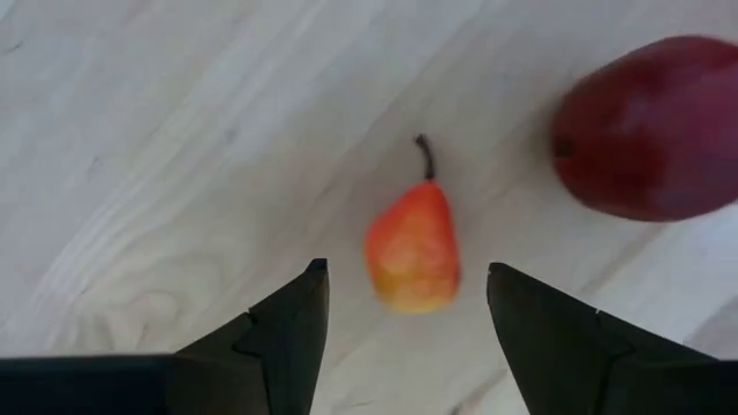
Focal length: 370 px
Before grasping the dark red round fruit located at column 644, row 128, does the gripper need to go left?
No.
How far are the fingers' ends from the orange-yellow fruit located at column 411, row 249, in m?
Distance is 0.011 metres.
